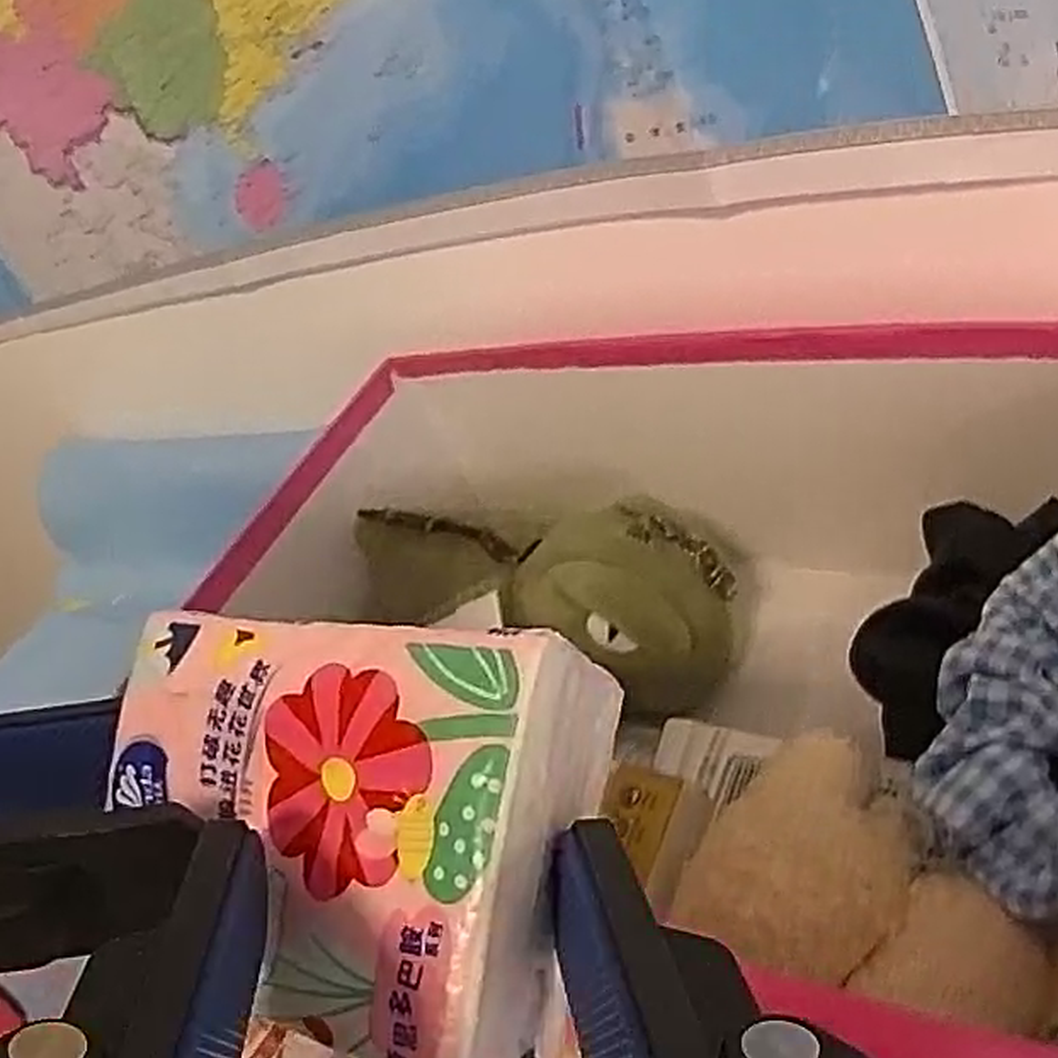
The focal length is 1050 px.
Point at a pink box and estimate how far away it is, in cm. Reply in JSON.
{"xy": [812, 448], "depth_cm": 28.7}
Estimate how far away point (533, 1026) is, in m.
0.115
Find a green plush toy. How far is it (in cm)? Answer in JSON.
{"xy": [642, 585], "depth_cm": 28.6}
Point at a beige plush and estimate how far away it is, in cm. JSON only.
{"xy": [812, 876], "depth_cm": 18.9}
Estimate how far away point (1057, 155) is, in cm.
21.2
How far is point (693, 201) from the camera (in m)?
0.291
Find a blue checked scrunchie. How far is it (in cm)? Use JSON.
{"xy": [1048, 846], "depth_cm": 17.3}
